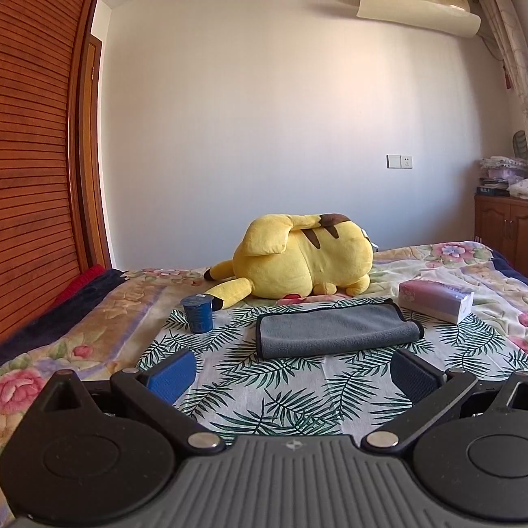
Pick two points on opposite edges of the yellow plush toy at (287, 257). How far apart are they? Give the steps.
Actual size ≈ 20.8 cm
Endpoints: (283, 214), (291, 293)
Size in pixels = √((291 − 283)² + (293 − 214)²) = 79 px
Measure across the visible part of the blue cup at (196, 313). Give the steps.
Actual size ≈ 5.3 cm
Endpoints: (185, 313), (212, 313)
Size in pixels = 212 − 185 = 27 px
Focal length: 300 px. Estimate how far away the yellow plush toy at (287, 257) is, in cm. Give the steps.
Depth = focal length × actual size / size in pixels = 300 × 20.8 / 79 = 79.0 cm
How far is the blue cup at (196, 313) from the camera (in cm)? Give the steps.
Depth = focal length × actual size / size in pixels = 300 × 5.3 / 27 = 58.9 cm
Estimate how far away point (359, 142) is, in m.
1.61
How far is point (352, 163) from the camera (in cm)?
164.7
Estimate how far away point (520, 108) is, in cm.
136.0
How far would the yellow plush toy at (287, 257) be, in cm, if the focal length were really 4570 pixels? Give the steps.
Depth = focal length × actual size / size in pixels = 4570 × 20.8 / 79 = 1203.2 cm
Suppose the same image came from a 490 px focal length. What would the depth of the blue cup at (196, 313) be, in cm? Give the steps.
Depth = focal length × actual size / size in pixels = 490 × 5.3 / 27 = 96.2 cm
